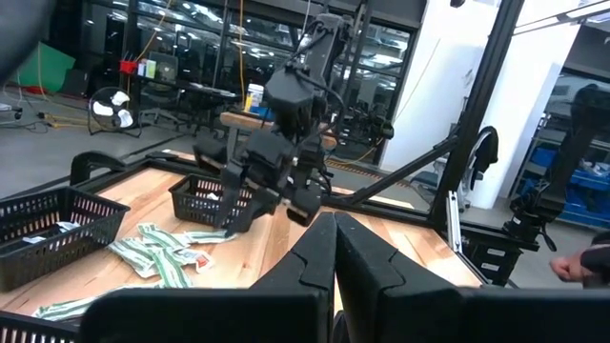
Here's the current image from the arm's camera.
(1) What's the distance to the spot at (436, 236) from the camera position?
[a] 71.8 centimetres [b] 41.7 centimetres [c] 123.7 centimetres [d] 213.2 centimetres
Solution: a
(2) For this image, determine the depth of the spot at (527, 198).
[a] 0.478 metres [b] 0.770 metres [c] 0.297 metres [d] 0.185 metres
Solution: b
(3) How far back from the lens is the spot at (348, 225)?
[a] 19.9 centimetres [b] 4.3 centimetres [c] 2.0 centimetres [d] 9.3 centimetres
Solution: d
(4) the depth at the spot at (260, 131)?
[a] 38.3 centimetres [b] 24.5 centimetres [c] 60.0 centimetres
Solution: a
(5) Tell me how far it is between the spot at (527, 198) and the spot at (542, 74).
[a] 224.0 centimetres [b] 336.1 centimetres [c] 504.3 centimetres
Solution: b
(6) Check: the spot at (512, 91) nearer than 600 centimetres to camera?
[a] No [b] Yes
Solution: b
